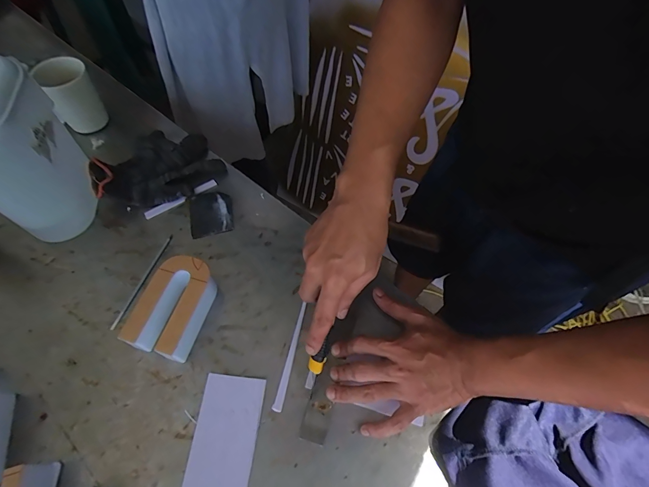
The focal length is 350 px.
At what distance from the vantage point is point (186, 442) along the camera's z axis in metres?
0.37

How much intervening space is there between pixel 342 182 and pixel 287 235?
17.3 cm

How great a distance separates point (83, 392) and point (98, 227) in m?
0.23

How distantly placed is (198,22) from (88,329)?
0.51 meters

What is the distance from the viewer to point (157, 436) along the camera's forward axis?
369 mm

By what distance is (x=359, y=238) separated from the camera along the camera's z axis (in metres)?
0.33

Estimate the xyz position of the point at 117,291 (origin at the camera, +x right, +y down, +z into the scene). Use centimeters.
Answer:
(-26.2, 6.1, 44.7)

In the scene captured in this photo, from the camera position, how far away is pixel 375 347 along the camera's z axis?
0.38 m

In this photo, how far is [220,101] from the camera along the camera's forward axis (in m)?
0.72

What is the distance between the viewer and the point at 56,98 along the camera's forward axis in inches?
20.87

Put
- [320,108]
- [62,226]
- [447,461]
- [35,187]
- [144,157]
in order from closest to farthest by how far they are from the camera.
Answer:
[447,461], [35,187], [62,226], [144,157], [320,108]

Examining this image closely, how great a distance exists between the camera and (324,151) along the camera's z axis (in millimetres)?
1250

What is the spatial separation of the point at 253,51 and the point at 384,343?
59.1 cm

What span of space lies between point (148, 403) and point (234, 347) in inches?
4.14

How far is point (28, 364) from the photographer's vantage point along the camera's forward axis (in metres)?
0.40

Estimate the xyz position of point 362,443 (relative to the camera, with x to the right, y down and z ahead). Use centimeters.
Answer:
(4.0, 20.9, 37.0)

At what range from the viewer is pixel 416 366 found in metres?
0.37

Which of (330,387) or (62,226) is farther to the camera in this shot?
(62,226)

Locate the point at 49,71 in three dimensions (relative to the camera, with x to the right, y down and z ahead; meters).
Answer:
(-0.420, -0.263, 0.540)

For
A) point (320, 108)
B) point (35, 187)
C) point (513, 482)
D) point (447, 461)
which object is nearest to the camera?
point (513, 482)

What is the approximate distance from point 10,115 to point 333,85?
2.975ft

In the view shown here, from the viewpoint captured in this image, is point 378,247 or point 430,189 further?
point 430,189

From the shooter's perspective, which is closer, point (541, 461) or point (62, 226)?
point (541, 461)
